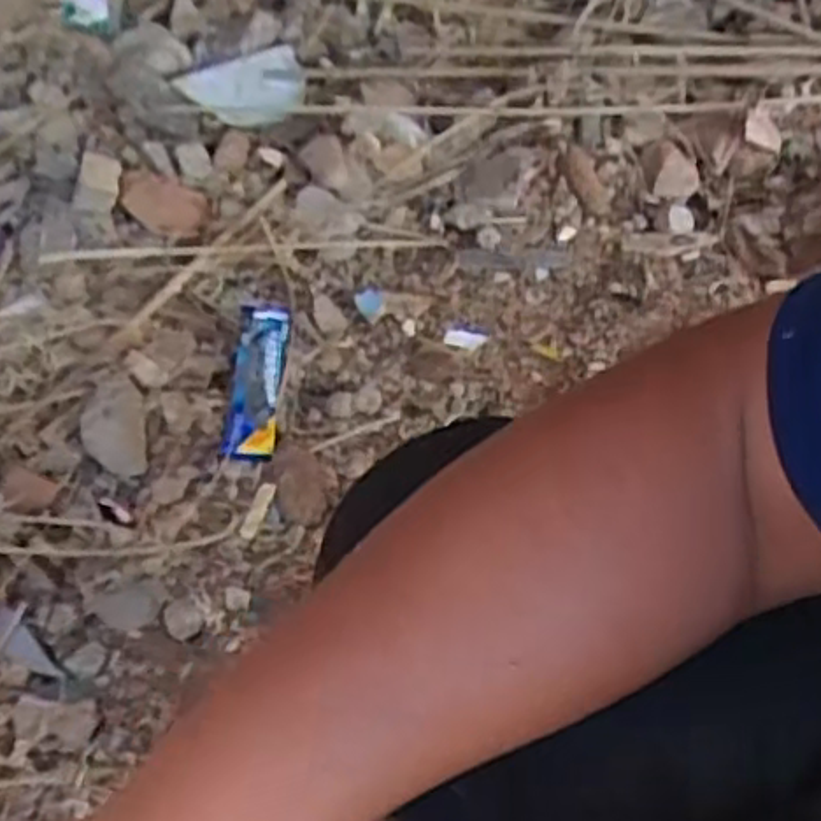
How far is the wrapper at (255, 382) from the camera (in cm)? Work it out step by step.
Opposite edges: (268, 304), (245, 460)
True size ~ 15.1 cm
Size in pixels = sqrt((268 - 245)**2 + (460 - 304)**2) = 158 px
Focal length ~ 1040 px
Depth = focal length * true size / size in pixels = 1040 * 15.1 / 158 = 99.4 cm
